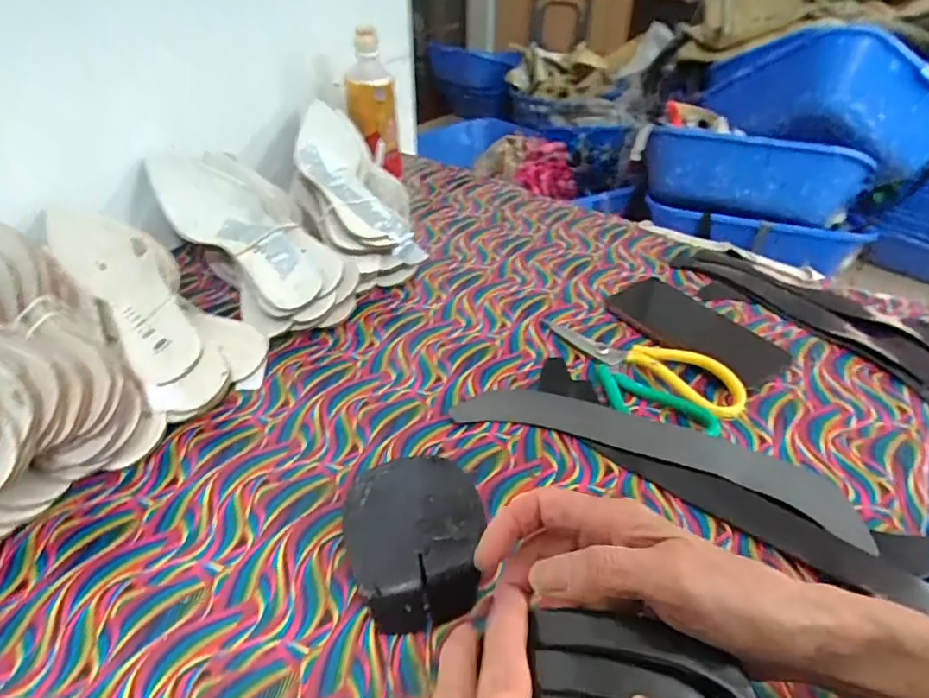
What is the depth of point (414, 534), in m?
0.353
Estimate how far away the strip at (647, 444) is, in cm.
42.3
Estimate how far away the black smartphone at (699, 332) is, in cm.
54.4
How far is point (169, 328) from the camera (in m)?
0.497
